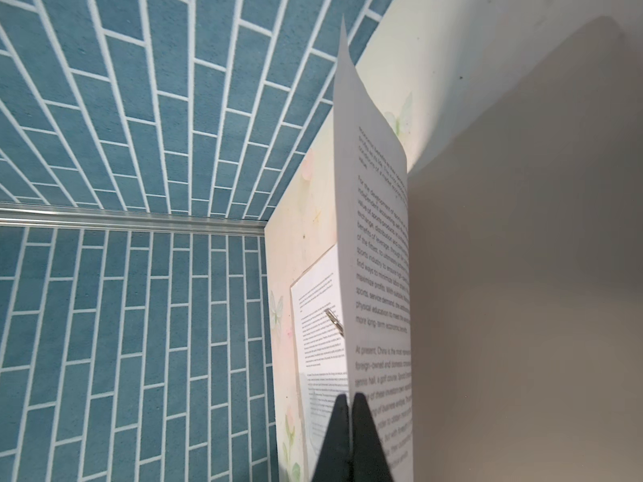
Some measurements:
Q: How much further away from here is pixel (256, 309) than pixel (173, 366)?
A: That's about 10.6 centimetres.
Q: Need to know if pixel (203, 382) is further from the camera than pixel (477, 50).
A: yes
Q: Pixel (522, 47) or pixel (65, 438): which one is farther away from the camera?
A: Farther: pixel (65, 438)
